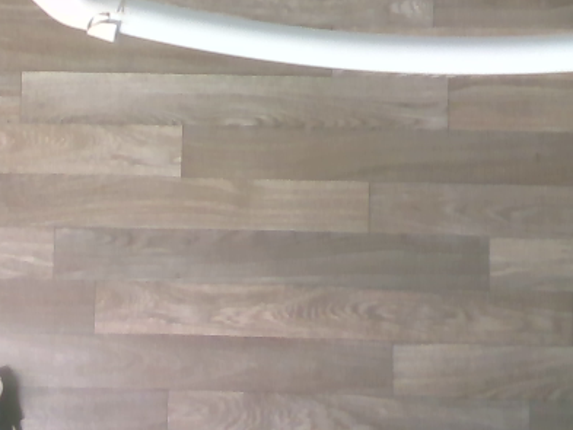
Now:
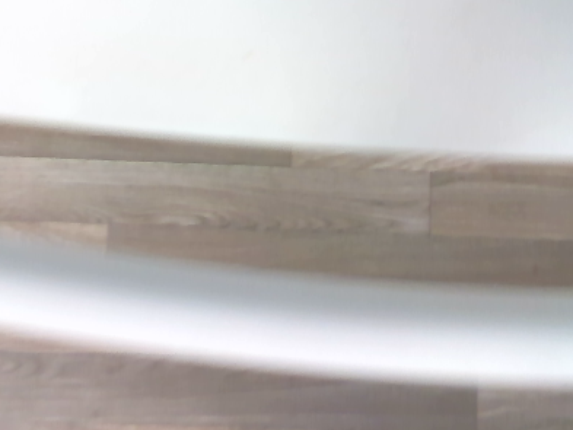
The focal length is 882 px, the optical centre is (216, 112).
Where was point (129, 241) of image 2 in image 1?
[199, 139]
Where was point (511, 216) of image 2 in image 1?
[517, 113]
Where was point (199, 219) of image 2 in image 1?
[256, 120]
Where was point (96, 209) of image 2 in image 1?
[172, 113]
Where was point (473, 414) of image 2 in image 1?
[485, 274]
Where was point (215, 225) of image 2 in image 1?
[269, 125]
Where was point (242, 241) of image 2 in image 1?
[292, 138]
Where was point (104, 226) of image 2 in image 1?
[179, 127]
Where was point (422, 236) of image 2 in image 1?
[442, 131]
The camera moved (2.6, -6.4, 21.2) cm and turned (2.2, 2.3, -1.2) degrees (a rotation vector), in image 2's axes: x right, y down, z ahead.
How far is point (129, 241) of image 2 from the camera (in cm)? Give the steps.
Match in image 1: (199, 139)
Lens distortion: small
With the camera's turn undone = (199, 139) rotated by (-2.2, -2.3, 1.2) degrees = (163, 172)
Disparity in y = 172 - 241 = -69 px
Pixels from centre = 172 - 112 = 60 px
Depth = (focal length * move down - pixels from centre * move ahead) / disparity = (882 * (-6.4) - 60 * 21.2) / (-69) = (-5644.8 - 1272) / (-69) = -6916.8 / (-69) = 100.2 cm
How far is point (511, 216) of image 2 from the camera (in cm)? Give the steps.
Match in image 1: (517, 113)
Lens distortion: small
With the camera's turn undone = (517, 113) rotated by (-2.2, -2.3, 1.2) degrees = (478, 153)
Disparity in y = 153 - 216 = -63 px
Pixels from centre = 153 - 112 = 41 px
Depth = (focal length * move down - pixels from centre * move ahead) / disparity = (882 * (-6.4) - 41 * 21.2) / (-63) = (-5644.8 - 869.2) / (-63) = -6514 / (-63) = 103.4 cm
